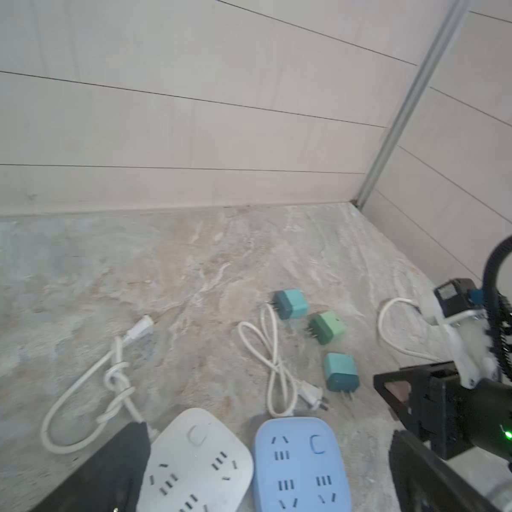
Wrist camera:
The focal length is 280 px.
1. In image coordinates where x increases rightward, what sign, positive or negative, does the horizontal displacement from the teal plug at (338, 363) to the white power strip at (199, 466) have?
Negative
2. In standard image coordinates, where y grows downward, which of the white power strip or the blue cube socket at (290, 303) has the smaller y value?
The blue cube socket
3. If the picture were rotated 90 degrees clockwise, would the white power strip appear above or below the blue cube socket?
Above
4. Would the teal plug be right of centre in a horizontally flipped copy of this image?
No
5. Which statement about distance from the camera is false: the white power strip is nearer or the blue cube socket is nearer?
The blue cube socket is nearer
